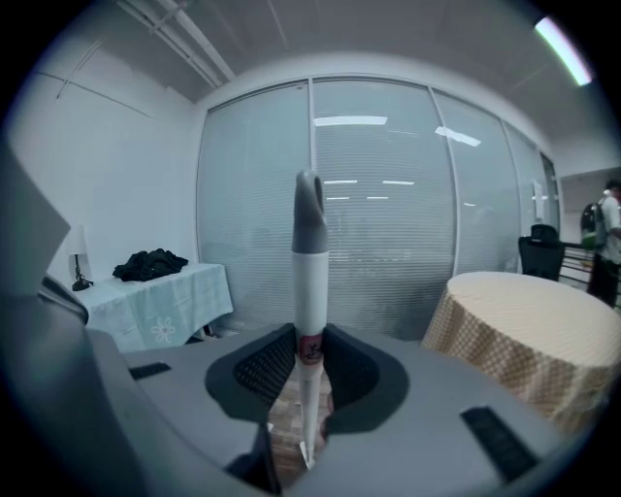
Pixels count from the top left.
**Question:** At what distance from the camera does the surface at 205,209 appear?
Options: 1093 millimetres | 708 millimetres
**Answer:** 1093 millimetres

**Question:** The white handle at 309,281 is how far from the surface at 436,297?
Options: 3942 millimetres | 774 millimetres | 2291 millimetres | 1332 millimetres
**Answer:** 1332 millimetres

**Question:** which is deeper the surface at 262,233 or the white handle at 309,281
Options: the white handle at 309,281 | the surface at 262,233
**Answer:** the surface at 262,233

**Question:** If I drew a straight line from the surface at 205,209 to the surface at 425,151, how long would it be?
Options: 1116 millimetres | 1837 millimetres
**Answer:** 1837 millimetres

